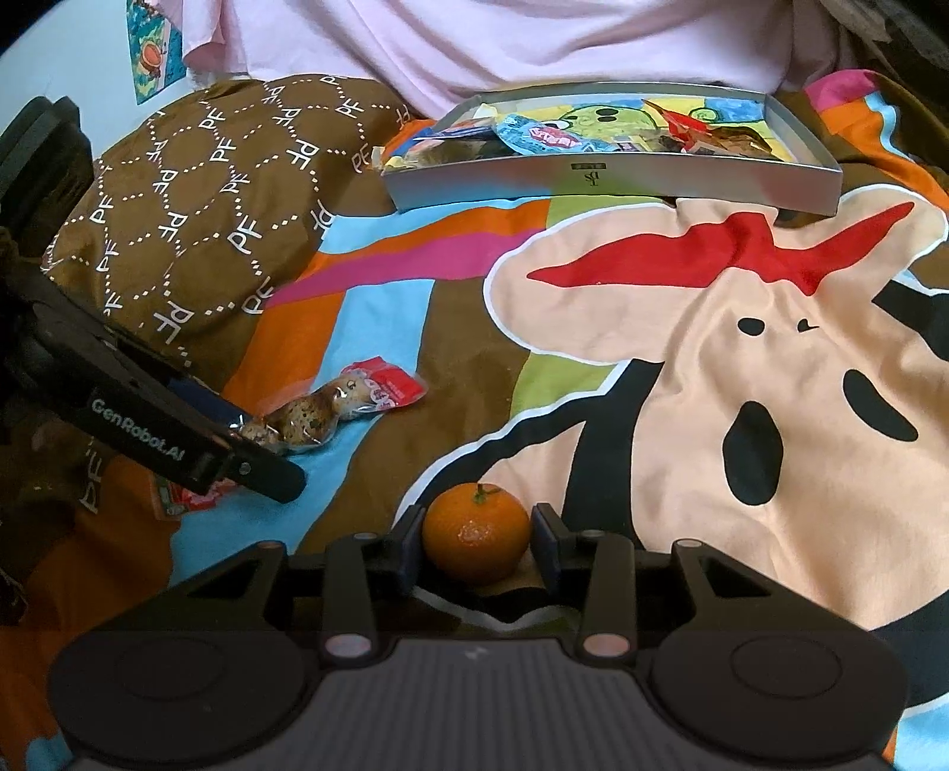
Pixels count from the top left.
To get to the pillow at (206, 207), does the mandarin need to travel up or down in the frame?
Answer: up
Is the gripper opening of 51 mm too narrow to fit around the mandarin? Answer yes or no.
Answer: no
quick one: does the pillow at (206, 207) move right or left to get to the mandarin?
Answer: right
